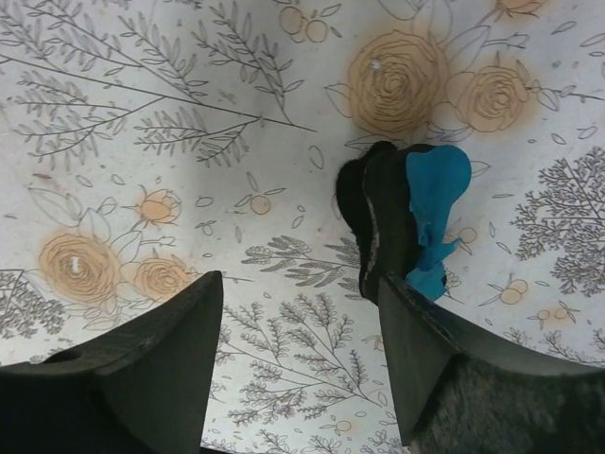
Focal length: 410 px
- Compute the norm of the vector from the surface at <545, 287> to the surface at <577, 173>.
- 2.3 inches
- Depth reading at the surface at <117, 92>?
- 6.6 inches
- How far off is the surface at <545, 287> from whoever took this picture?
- 8.1 inches
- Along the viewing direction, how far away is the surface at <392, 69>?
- 6.5 inches
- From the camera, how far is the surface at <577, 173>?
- 7.1 inches
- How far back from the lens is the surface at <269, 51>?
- 6.4 inches
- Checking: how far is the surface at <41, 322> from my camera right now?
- 8.5 inches
